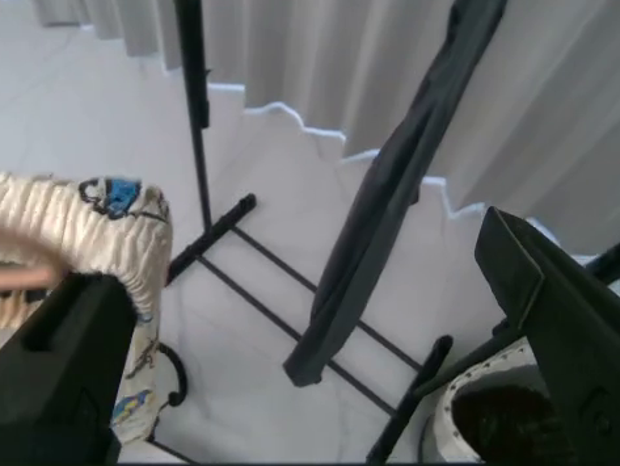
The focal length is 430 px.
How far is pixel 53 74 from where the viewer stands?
150.6 centimetres

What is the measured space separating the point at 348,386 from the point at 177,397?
1.387ft

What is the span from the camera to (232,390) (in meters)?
1.03

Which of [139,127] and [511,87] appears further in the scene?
[139,127]

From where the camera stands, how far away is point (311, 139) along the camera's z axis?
1.52m

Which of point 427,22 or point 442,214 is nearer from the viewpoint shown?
point 427,22

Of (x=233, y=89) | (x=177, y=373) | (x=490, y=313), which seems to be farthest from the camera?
(x=233, y=89)

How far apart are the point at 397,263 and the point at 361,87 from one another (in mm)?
547

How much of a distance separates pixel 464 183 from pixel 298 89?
64.3cm

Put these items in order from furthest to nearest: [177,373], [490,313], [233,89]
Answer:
[233,89], [490,313], [177,373]

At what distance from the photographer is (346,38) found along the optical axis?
123.6 centimetres

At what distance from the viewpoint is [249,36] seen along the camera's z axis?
1.34 metres

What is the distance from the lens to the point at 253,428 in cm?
100.1

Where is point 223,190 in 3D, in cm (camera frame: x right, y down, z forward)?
(-27.9, -13.5, 135.4)

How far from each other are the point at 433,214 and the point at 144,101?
108.9 cm

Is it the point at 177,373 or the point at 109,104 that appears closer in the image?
the point at 177,373

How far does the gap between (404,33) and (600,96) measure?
1.639 feet

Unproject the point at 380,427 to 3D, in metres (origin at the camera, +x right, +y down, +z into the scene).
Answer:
(0.173, 0.475, 1.041)

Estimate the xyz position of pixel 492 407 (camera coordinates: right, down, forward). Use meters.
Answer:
(0.437, 0.419, 1.030)

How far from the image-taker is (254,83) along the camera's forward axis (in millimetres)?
1481

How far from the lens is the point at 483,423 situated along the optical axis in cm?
103.4

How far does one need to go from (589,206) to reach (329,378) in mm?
917

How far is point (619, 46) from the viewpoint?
0.94m
